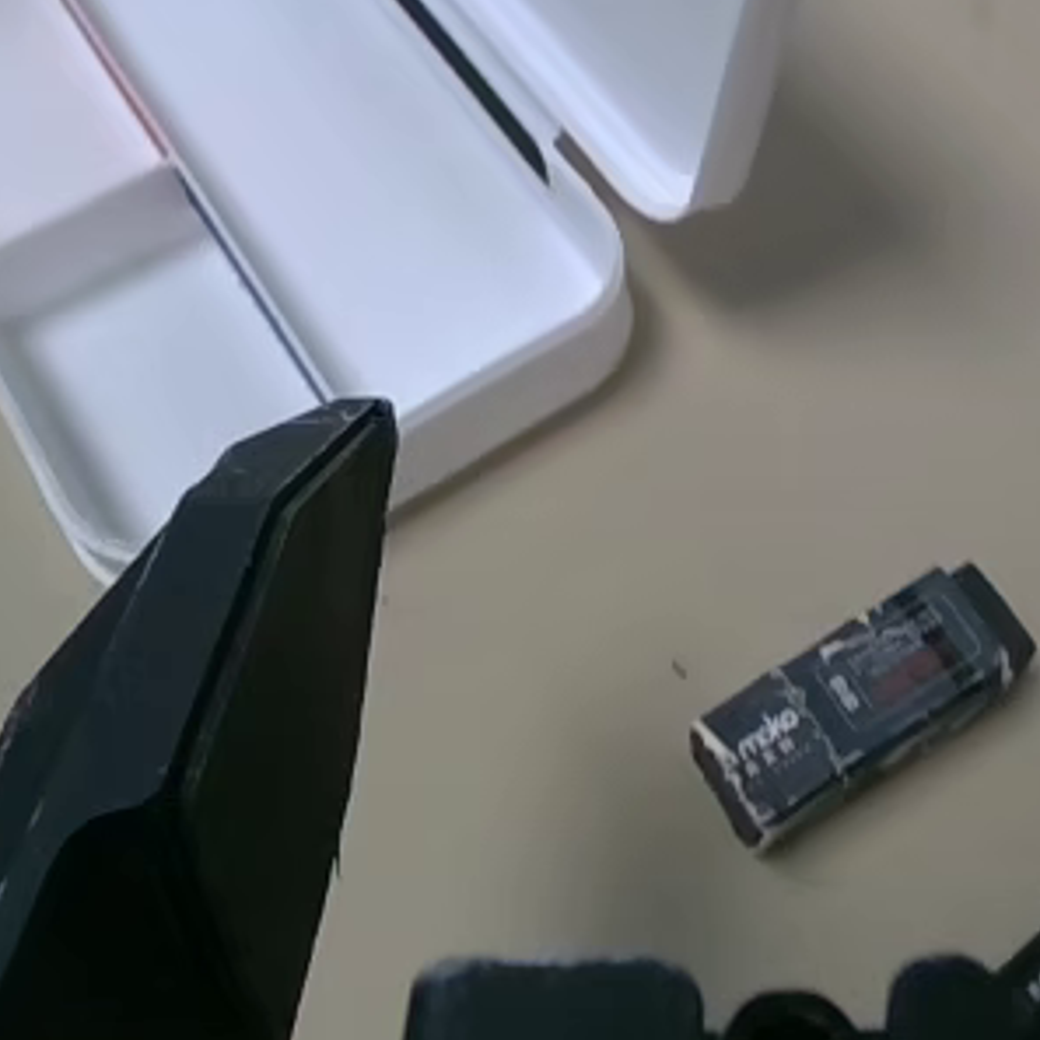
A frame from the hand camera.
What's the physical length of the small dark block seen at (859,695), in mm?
43 millimetres or so.
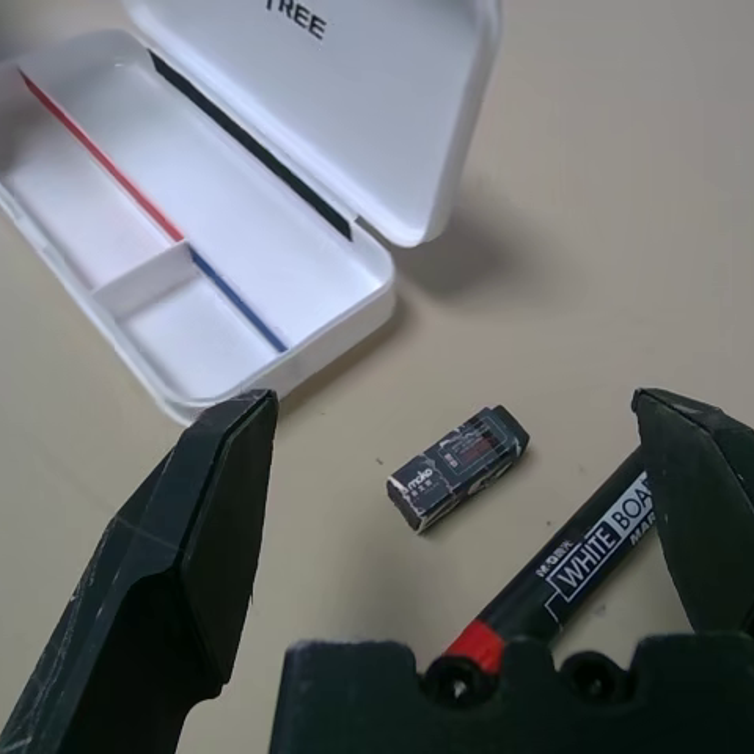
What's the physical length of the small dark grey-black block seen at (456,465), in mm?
43 millimetres or so.
